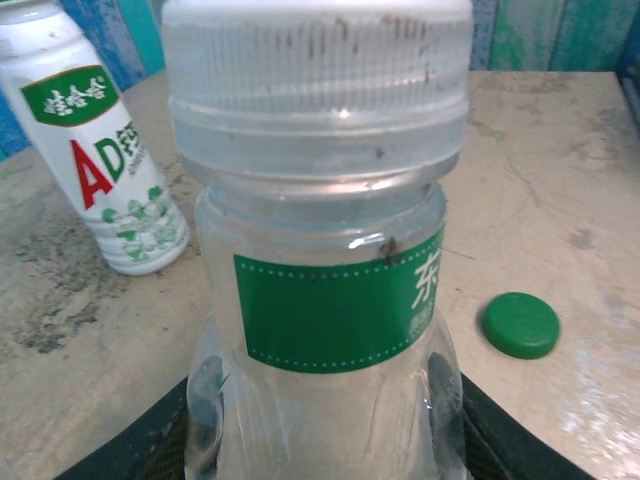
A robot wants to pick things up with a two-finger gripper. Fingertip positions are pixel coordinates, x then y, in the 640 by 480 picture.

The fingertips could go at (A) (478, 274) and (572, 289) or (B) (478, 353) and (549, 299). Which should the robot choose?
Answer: B

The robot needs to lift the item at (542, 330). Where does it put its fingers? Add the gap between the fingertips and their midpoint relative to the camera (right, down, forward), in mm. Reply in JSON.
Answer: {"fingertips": [[465, 308], [579, 351]], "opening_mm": 62, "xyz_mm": [114, 51, 224]}

